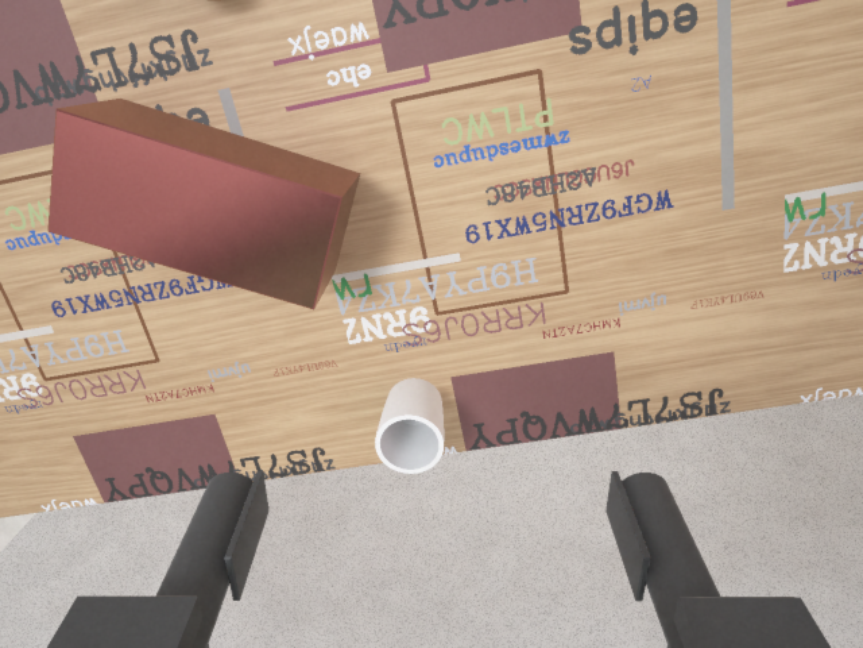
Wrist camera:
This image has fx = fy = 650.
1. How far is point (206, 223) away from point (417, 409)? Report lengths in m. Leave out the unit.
0.151
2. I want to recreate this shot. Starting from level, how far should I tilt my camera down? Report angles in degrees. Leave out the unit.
67
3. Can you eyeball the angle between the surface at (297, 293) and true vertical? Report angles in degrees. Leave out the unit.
90
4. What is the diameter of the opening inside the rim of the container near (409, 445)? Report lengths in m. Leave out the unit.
0.034
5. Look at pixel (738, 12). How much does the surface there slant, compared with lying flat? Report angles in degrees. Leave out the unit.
0
